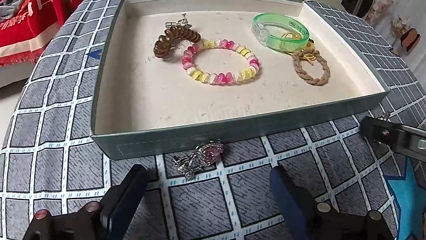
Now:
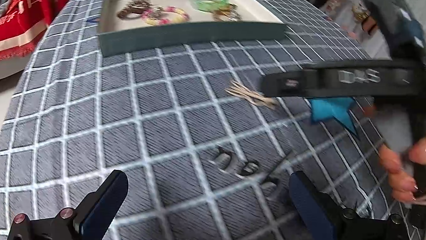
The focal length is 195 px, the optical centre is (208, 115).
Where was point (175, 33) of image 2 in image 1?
[253, 128]
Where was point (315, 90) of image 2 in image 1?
moved
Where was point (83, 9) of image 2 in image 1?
[89, 28]
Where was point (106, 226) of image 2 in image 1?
on the gripper
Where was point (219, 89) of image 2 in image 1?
out of view
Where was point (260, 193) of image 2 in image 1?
out of view
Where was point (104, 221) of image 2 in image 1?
on the gripper
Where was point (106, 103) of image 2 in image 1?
out of view
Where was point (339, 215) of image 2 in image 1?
on the gripper
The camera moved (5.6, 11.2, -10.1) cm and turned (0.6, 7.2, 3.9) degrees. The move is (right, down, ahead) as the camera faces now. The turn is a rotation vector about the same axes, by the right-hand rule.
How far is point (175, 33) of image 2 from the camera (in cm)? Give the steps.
Same point in image 1: (253, 128)
Lens distortion: too large to triangulate
Depth by eye ≈ 22.9 cm
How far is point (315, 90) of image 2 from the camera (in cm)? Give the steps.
Same point in image 1: it moved, so can't triangulate
Depth by eye ≈ 10.6 cm
